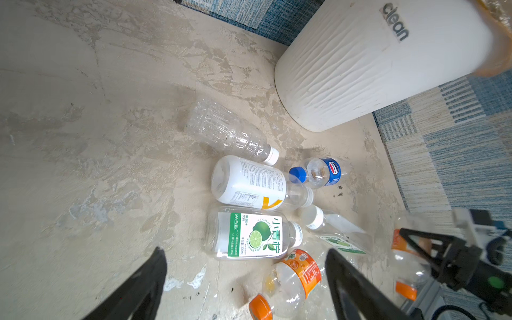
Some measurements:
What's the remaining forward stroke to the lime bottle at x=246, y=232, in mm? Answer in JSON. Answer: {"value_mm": 118}
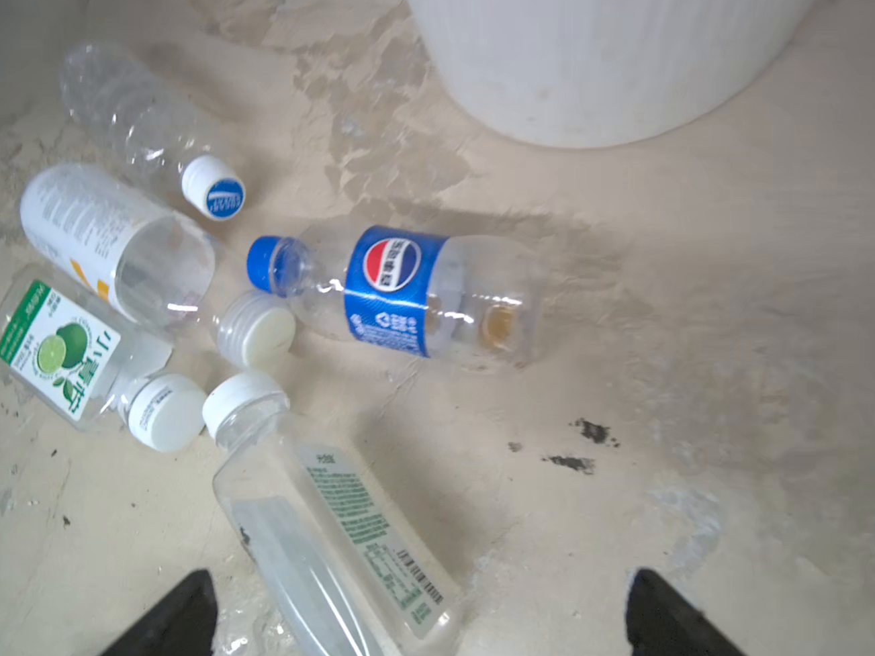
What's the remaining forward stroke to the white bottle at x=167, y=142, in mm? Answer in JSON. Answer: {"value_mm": 237}
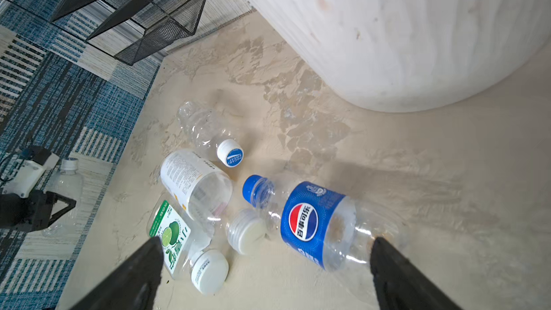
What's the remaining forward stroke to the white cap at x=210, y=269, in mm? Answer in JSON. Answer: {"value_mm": 93}
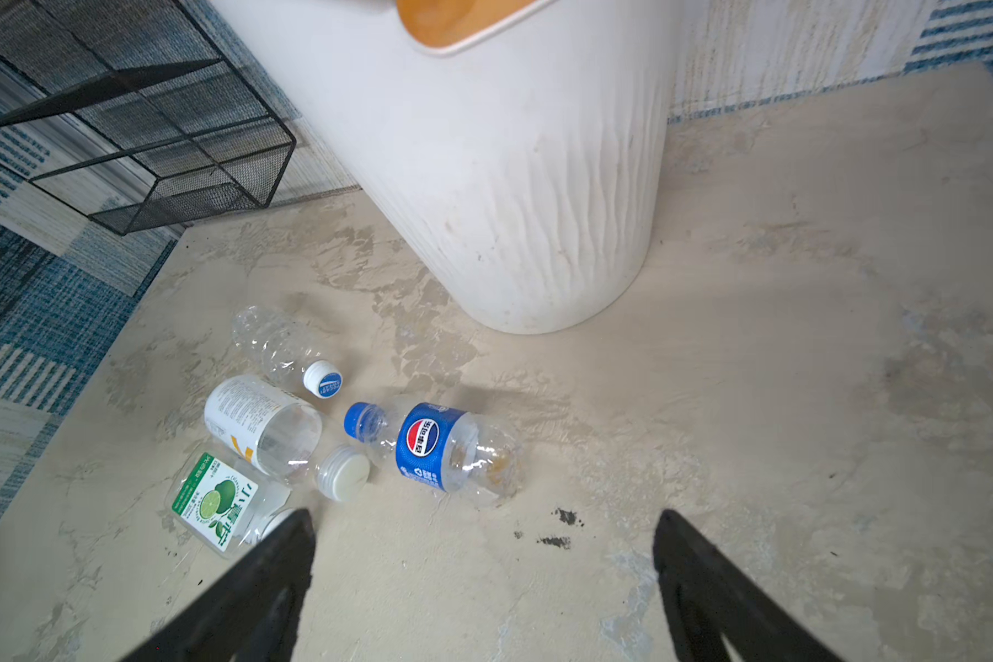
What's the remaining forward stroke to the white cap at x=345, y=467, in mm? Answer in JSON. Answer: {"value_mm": 157}
